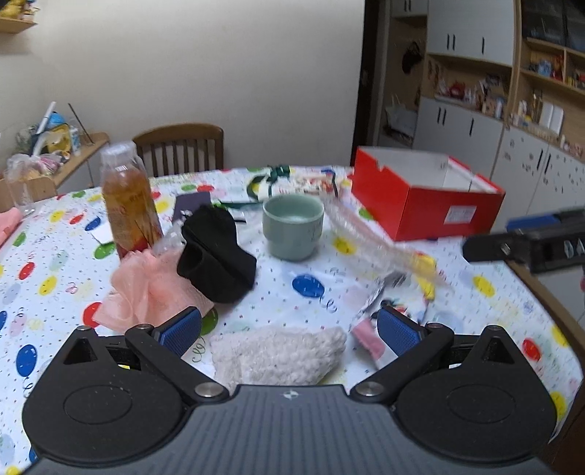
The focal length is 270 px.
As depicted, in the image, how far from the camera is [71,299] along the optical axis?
0.30 m

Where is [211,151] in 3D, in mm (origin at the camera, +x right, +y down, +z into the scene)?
(-371, -433, 1200)

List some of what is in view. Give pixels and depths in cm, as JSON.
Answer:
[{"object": "table", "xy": [55, 256], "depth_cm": 37.2}]

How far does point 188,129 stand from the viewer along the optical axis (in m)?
1.11

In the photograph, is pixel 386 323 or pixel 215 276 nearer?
pixel 386 323

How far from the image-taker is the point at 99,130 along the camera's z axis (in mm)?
1000

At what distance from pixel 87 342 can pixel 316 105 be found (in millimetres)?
1427

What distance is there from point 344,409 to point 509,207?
2188 mm

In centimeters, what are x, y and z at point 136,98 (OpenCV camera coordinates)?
(-71.1, -67.2, 98.6)

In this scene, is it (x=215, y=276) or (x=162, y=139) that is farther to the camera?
(x=162, y=139)

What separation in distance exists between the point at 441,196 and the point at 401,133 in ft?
9.05

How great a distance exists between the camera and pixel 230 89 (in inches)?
43.91

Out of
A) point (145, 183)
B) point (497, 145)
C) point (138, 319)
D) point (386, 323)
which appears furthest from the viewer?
point (497, 145)

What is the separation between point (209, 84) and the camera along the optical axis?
1.07 meters

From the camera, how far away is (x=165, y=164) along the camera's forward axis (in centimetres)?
120.5

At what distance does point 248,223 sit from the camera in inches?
18.97

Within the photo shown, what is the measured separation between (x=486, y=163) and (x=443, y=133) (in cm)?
54.3

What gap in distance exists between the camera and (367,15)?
225.2cm
